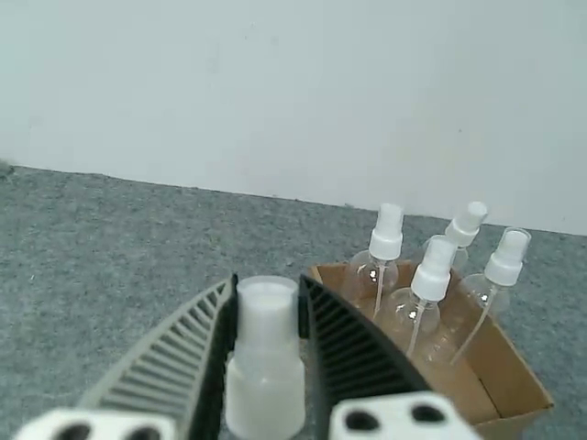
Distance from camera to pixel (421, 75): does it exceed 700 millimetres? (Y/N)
N

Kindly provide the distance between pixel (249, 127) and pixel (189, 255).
The distance is about 150 millimetres.

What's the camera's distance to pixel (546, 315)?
Maybe 408 millimetres.

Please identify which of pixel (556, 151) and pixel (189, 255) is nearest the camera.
Looks like pixel (189, 255).

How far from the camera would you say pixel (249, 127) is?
Depth: 434 millimetres.

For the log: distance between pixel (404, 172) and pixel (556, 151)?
176 millimetres or so.

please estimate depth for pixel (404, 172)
It's 483 millimetres away.

